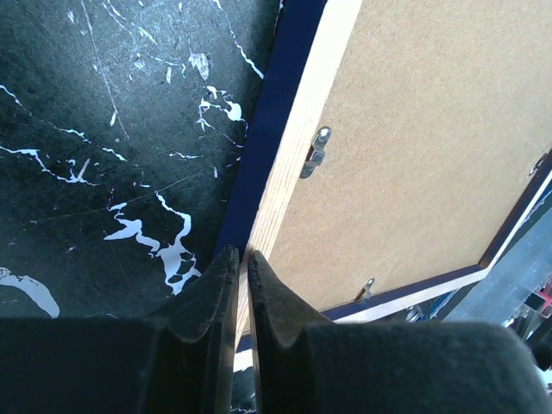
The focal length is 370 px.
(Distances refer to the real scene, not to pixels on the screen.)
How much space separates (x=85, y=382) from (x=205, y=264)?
0.135m

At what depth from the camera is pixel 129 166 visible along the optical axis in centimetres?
11.9

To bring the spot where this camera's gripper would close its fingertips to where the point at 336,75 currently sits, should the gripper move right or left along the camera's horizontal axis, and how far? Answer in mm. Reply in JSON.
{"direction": "right", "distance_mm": 37}

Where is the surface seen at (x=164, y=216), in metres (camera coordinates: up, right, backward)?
(-0.004, -0.042, -0.137)

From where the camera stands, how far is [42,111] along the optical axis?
0.095 meters

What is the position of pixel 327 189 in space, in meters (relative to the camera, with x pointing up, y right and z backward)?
(0.008, 0.024, -0.177)

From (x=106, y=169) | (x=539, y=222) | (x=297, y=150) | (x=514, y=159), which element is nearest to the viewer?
(x=106, y=169)

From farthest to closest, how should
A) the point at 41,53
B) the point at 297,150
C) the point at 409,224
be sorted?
the point at 409,224 → the point at 297,150 → the point at 41,53

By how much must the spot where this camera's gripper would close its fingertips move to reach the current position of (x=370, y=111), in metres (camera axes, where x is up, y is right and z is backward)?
(0.061, 0.055, -0.018)

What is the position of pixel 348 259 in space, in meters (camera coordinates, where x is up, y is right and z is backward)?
(-0.031, 0.042, -0.225)

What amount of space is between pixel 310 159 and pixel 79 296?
105 mm

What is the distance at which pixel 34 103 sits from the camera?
0.306ft

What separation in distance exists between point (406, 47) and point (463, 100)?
68mm

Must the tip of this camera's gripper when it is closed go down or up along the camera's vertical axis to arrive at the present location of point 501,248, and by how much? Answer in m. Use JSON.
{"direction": "down", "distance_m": 0.023}

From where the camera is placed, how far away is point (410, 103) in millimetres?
181

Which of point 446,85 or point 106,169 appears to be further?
point 446,85

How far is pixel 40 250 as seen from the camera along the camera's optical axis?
11.3 centimetres

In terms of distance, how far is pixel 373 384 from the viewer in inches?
1.22

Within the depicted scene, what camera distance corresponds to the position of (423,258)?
0.297 meters

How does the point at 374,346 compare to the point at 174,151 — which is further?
the point at 174,151

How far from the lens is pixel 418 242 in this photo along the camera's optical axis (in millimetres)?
275

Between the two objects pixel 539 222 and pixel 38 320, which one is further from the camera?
pixel 539 222

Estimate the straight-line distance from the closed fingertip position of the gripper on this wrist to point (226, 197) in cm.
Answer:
2.4

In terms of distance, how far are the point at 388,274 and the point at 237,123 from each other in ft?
0.604

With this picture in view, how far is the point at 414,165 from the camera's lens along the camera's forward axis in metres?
0.213

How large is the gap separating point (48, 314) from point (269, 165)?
0.096m

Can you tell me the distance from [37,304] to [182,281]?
0.056 meters
